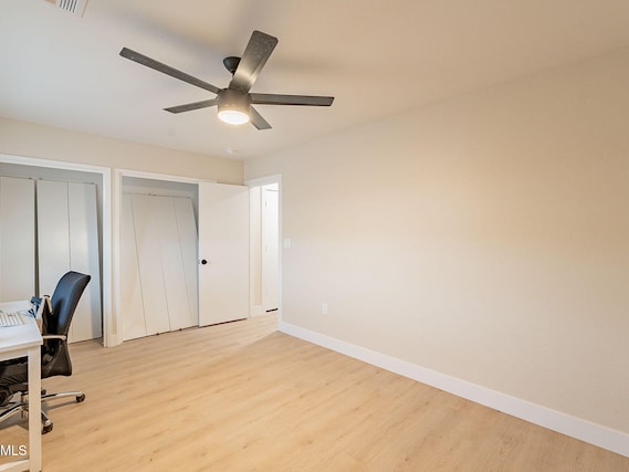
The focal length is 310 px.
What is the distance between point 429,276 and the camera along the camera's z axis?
285 cm

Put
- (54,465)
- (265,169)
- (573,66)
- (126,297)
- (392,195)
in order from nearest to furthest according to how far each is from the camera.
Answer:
(54,465) → (573,66) → (392,195) → (126,297) → (265,169)

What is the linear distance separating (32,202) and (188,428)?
330 centimetres

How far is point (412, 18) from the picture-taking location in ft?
5.53

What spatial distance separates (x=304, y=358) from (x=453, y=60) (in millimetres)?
2939

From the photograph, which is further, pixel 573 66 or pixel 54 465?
pixel 573 66

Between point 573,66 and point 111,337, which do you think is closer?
point 573,66

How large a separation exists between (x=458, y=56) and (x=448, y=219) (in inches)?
48.5

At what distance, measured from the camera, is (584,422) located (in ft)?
6.94

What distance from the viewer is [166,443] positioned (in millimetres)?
1931

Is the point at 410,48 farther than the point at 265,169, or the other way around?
the point at 265,169

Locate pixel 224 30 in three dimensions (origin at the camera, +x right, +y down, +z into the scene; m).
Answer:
(-0.51, -1.16, 1.75)

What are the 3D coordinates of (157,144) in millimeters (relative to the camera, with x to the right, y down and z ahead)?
(-2006, -1169, 3907)

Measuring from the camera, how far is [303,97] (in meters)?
1.94

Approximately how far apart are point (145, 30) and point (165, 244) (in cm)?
305

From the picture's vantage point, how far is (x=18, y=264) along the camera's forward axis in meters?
3.38

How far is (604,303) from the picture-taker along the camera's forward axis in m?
2.07

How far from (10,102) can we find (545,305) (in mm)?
4570

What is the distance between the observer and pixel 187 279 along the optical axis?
14.5ft

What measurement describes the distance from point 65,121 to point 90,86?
105 centimetres

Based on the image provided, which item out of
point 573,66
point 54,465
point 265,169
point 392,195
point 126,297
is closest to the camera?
point 54,465

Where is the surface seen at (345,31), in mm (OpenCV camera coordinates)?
(172, -1160, 1788)

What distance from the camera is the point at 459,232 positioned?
2.67 m
